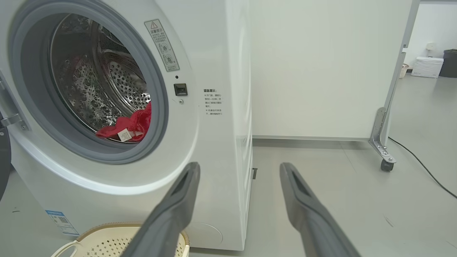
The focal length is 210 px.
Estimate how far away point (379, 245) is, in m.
0.556
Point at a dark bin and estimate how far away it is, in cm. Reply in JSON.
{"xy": [455, 56], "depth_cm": 200.9}
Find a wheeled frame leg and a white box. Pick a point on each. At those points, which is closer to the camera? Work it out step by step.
Wheeled frame leg: at (388, 159), depth: about 81.8 cm
White box: at (427, 67), depth: about 215.7 cm
Compare the depths: 81.8 < 215.7
Closer: wheeled frame leg
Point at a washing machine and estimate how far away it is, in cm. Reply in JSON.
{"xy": [79, 63], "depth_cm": 57.1}
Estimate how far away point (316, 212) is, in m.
0.075
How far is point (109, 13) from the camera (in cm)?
29.4
